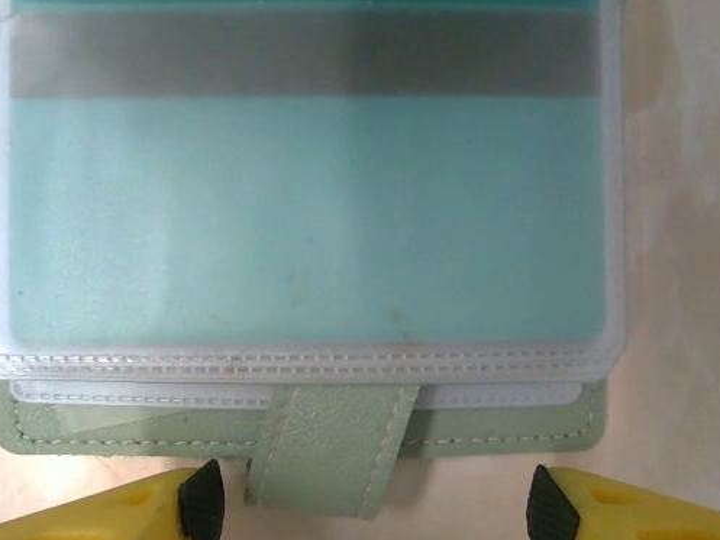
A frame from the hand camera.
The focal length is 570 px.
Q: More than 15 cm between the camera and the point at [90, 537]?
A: No.
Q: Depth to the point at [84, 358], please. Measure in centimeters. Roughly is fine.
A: Approximately 9 cm.
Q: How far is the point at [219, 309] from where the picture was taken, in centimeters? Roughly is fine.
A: Approximately 9 cm.
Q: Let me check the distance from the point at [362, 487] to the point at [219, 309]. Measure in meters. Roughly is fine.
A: Approximately 0.04 m.
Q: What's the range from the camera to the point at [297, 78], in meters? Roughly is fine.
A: Approximately 0.09 m.
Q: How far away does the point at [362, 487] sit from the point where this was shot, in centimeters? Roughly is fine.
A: Approximately 10 cm.
